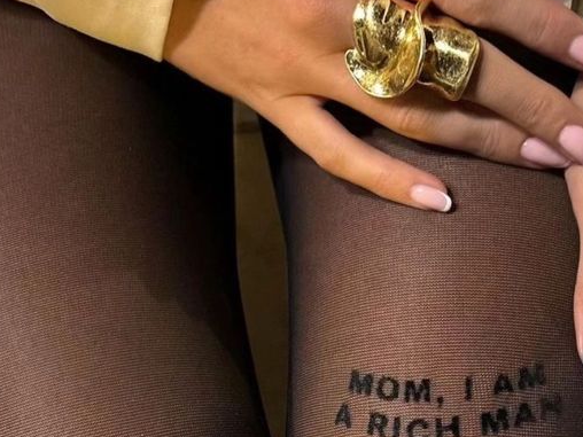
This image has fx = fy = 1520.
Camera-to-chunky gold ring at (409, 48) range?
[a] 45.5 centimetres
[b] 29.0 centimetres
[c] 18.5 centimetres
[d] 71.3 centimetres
a
